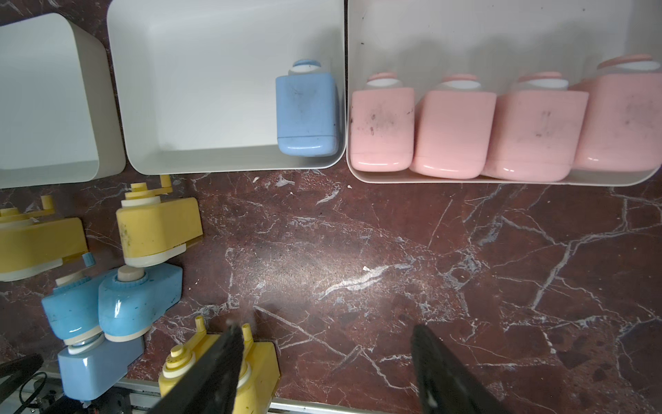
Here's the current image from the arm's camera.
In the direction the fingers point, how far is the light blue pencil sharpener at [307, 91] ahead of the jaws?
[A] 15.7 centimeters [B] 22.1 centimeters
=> A
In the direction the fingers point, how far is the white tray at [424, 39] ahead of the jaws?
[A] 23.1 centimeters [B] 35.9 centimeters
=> A
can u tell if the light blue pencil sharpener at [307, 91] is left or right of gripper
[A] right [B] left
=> B
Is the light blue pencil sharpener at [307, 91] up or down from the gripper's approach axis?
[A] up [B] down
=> A
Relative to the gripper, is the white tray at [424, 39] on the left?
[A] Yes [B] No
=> B
